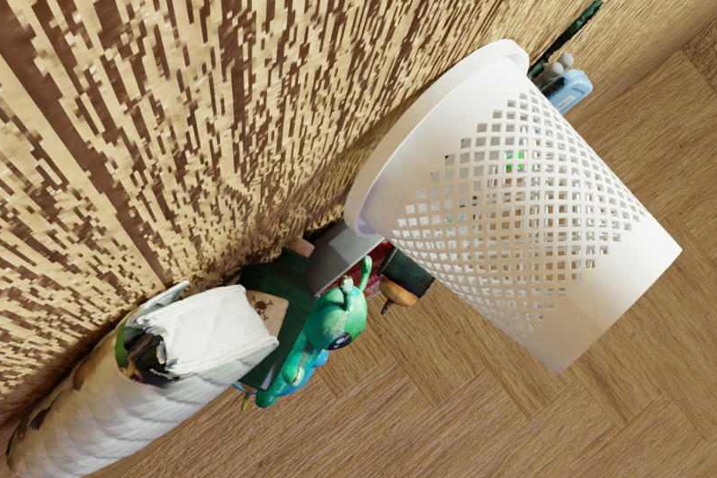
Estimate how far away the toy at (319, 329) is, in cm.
86.0
